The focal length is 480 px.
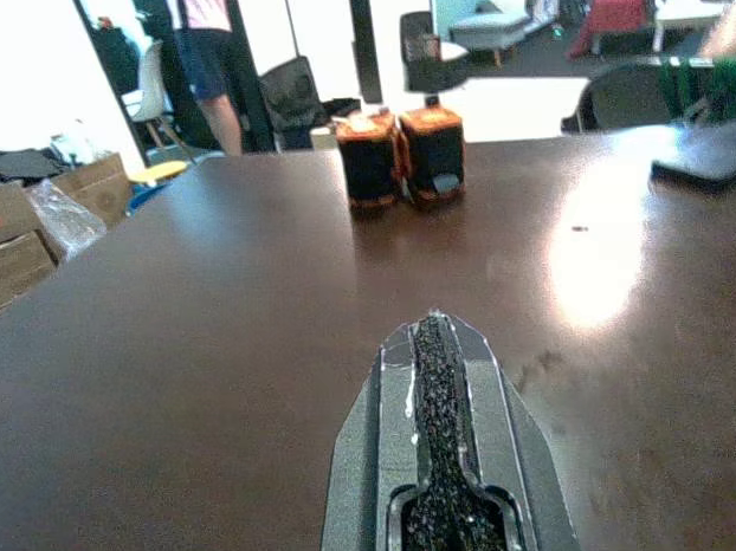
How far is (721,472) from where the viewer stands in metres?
0.229

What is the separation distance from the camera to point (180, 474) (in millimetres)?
276

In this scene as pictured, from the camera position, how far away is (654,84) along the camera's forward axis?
0.811 metres

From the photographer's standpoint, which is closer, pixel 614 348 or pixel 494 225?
pixel 614 348

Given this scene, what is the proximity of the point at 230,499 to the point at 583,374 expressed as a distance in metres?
0.217

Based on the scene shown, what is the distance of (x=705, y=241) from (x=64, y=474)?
1.611ft

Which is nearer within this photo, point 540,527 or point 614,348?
point 540,527

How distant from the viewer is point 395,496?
6.5cm

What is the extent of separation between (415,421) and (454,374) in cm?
1.3

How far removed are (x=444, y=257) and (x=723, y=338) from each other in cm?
21.1

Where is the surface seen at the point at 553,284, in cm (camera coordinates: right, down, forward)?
(14.3, 0.7, 37.4)

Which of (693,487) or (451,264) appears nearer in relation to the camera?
(693,487)

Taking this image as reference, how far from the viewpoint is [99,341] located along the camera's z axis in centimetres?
40.0

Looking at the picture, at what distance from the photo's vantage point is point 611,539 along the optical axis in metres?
0.211

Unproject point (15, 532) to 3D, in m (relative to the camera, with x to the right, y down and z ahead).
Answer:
(-0.189, 0.138, 0.262)

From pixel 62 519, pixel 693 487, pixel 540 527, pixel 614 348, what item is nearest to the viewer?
pixel 540 527

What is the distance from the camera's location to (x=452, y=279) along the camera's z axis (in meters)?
0.400

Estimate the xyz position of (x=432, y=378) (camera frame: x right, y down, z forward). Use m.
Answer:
(0.011, 0.018, 0.084)

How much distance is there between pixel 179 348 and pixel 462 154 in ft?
1.105

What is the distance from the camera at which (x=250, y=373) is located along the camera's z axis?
34.0 centimetres

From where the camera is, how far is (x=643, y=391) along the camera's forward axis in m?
0.275

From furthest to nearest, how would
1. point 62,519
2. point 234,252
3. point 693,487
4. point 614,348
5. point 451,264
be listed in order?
point 234,252 > point 451,264 > point 614,348 > point 62,519 > point 693,487

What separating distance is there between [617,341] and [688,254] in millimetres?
128
